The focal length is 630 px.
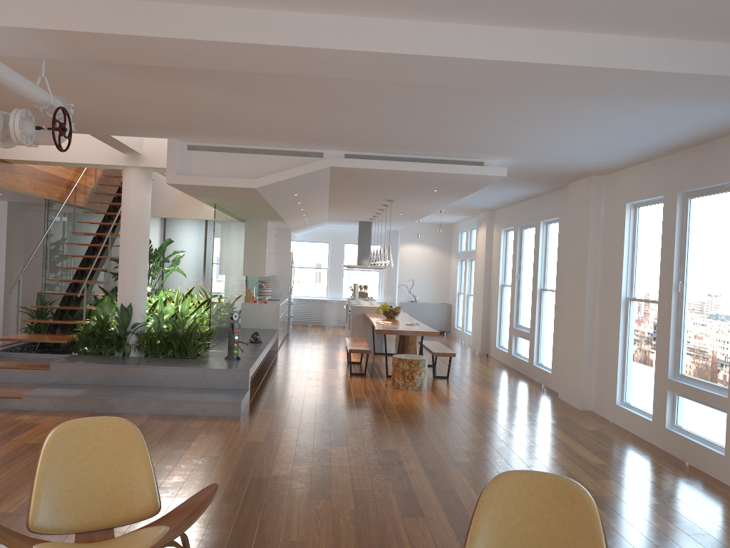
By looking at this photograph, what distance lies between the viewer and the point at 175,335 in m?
7.36

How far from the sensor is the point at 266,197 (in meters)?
7.20

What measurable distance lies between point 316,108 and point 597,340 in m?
4.38

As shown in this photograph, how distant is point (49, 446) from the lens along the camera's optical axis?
2.89m

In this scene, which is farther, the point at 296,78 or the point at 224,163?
the point at 224,163

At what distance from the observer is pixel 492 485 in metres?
2.52

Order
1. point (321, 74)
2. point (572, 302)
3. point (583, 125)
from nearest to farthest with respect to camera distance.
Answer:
point (321, 74) < point (583, 125) < point (572, 302)

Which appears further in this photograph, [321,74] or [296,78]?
[296,78]

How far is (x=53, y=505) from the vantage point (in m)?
2.79

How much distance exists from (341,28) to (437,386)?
596 cm

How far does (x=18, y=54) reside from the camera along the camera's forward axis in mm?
3536

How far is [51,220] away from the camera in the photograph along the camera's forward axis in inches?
352

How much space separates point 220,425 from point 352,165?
2.82 meters

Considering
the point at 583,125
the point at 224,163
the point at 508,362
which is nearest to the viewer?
the point at 583,125

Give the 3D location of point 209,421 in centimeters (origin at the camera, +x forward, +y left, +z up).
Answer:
(601, 148, -140)

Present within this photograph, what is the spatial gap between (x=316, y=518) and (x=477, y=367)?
6.72 metres

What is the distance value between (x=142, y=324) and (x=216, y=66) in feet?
15.1

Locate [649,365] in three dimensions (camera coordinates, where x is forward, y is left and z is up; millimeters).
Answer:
(6196, -2791, -898)

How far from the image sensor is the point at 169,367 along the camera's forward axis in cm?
676

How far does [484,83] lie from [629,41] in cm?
79

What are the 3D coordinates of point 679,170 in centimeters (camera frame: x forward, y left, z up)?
(569, -283, 93)

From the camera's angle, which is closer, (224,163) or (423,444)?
(423,444)

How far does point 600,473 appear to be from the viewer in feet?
16.3
